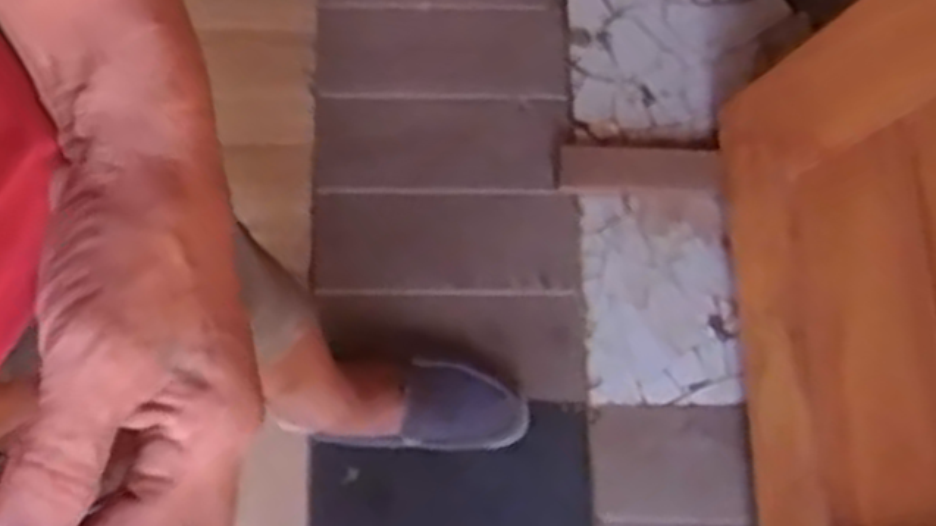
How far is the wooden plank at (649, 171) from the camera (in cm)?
135.3
